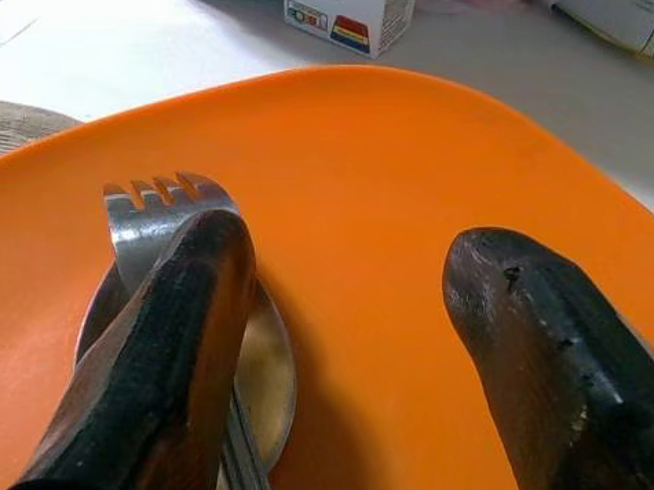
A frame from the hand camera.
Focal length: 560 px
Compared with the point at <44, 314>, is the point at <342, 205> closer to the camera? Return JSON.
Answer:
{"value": false}
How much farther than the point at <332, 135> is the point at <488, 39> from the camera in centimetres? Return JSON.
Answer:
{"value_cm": 7.2}
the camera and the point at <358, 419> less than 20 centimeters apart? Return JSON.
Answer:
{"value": true}
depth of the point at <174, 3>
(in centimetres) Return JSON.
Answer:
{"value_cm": 22.9}
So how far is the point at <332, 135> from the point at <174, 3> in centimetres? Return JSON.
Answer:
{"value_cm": 12.2}
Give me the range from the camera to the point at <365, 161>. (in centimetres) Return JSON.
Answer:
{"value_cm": 15.3}
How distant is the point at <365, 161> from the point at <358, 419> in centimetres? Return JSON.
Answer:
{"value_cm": 7.1}
